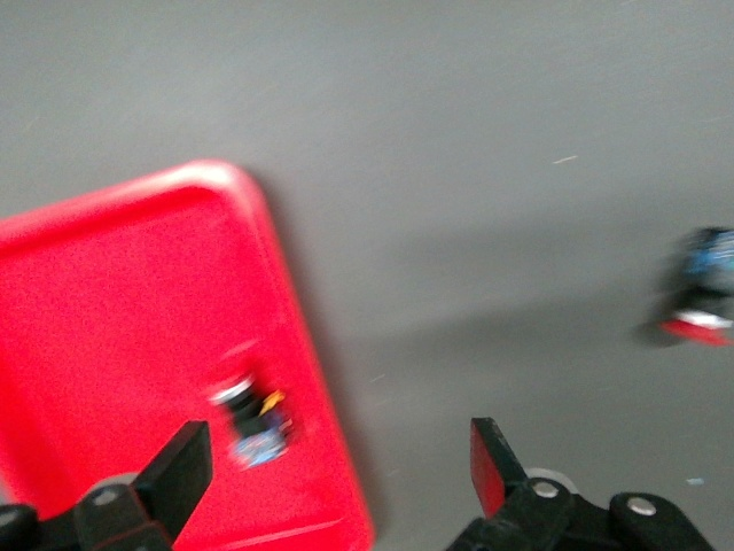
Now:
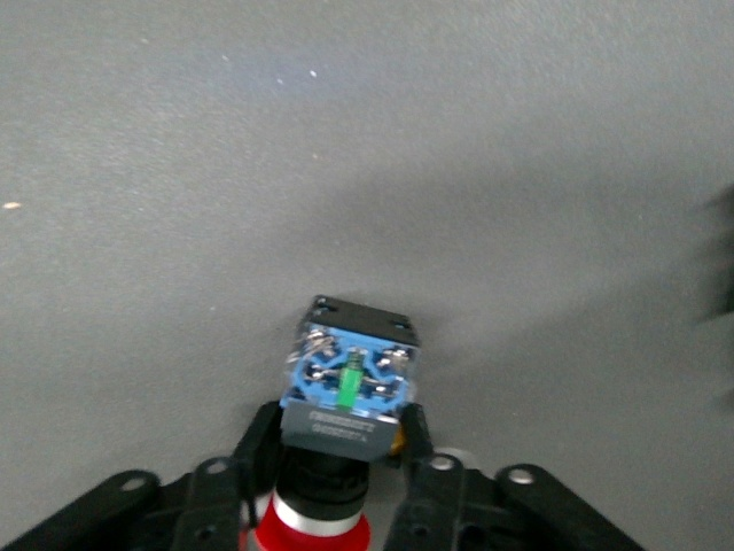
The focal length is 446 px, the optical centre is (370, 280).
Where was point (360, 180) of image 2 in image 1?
[711, 176]
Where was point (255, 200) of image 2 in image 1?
[661, 180]
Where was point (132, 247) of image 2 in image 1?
[600, 194]
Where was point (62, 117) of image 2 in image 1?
[589, 133]
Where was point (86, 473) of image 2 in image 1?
[541, 302]
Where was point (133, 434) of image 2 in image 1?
[570, 285]
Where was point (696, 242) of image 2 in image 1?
out of view
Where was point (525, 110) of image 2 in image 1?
out of view
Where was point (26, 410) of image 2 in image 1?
[525, 266]
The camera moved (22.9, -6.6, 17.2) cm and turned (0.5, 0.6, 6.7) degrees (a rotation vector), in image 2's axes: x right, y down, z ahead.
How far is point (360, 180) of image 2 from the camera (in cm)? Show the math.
Match in image 1: (711, 176)
Lens distortion: small
Without the rotation = (711, 176) rotated by (-0.5, -0.6, -6.7) degrees = (689, 143)
Shift in x = 689 - 360 = 329 px
Pixels from centre = 689 - 370 = 319 px
Depth = (focal length × move right - pixels from centre × move ahead) / shift = (446 × 22.9 - 319 × 17.2) / 329 = (10213.4 - 5486.8) / 329 = 4726.6 / 329 = 14.4 cm
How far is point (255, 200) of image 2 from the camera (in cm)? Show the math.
Match in image 1: (661, 180)
Lens distortion: small
Without the rotation = (661, 180) rotated by (-0.5, -0.6, -6.7) degrees = (640, 152)
Shift in x = 640 - 255 = 385 px
Pixels from centre = 640 - 370 = 270 px
Depth = (focal length × move right - pixels from centre × move ahead) / shift = (446 × 22.9 - 270 × 17.2) / 385 = (10213.4 - 4644) / 385 = 5569.4 / 385 = 14.5 cm
